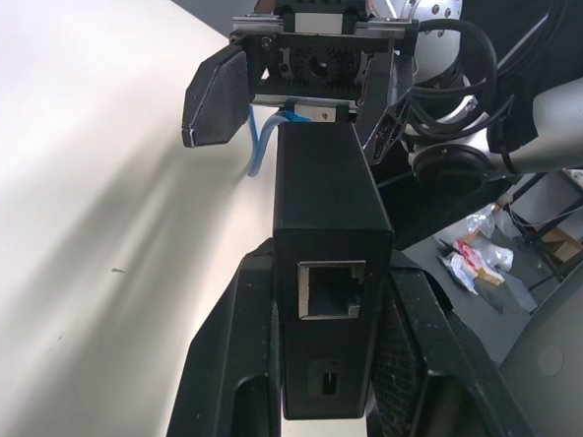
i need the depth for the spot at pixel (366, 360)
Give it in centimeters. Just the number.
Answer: 8
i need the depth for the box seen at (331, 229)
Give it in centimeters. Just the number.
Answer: 7
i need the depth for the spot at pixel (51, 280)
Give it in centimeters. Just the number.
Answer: 18
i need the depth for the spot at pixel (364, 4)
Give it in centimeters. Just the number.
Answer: 17
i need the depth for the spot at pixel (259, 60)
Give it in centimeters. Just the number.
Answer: 18
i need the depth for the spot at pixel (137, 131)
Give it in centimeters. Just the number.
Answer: 29
